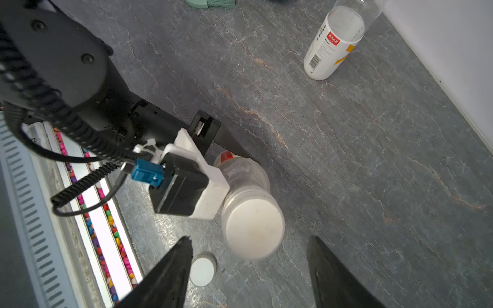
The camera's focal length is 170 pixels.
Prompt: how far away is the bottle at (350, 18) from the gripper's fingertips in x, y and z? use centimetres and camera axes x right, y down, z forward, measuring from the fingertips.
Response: [14.8, -22.9, 15.6]

